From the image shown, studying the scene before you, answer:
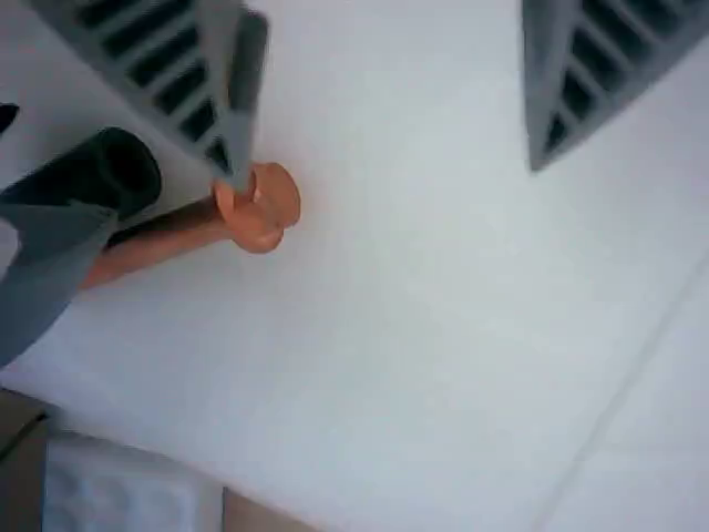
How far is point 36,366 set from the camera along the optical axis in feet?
0.583

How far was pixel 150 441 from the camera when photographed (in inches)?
6.95

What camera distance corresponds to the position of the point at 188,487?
17.3cm

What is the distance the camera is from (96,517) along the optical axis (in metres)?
0.168

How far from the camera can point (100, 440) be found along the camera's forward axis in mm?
174

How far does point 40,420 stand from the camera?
0.563 ft

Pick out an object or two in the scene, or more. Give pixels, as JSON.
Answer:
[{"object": "short black tube sleeve", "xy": [105, 177]}]

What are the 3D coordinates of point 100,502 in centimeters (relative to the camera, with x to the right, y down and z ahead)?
(-8.1, 8.1, 16.9)

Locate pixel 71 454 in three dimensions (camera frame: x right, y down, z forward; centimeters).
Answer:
(-9.1, 6.6, 17.0)

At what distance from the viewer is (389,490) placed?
0.187 m

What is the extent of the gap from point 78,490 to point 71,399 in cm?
3.0

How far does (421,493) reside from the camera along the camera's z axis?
0.189 m
